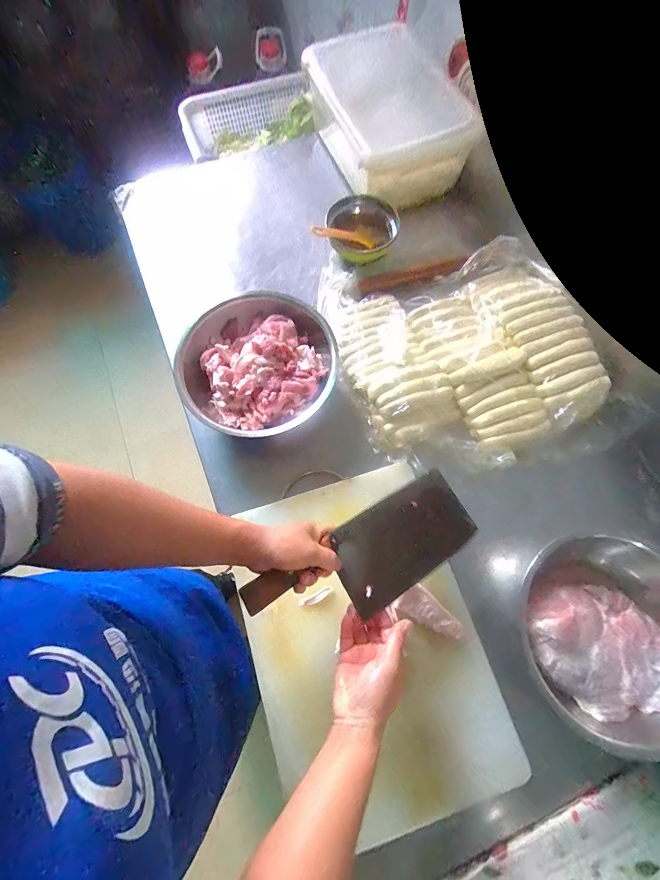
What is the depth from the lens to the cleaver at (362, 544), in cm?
43.0
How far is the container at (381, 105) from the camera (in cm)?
70.4
